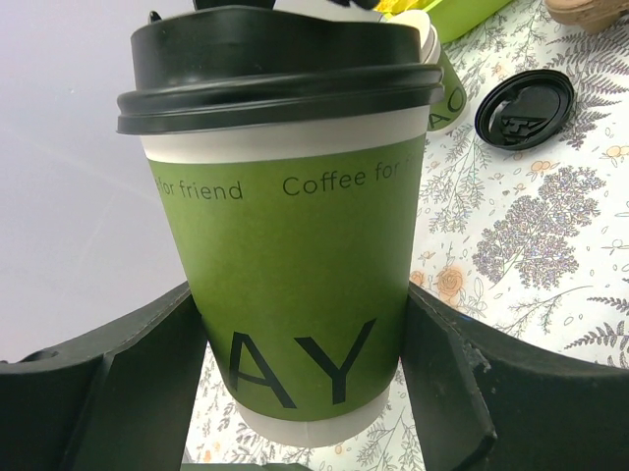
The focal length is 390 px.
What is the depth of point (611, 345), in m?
0.284
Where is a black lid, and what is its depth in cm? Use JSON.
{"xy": [228, 66], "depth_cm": 7.4}
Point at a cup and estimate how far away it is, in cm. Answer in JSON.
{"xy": [280, 128], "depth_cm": 7.5}
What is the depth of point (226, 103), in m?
0.074
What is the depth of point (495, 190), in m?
0.397
